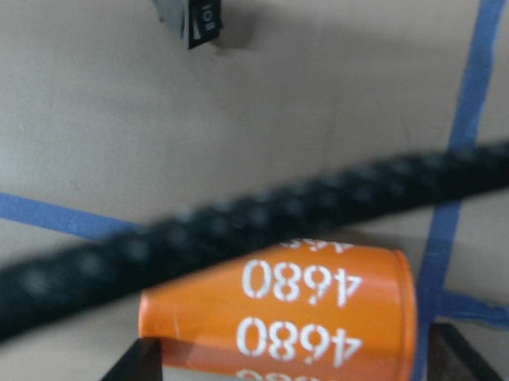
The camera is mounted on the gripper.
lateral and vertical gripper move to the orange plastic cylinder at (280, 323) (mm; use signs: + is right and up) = (-4, 16)
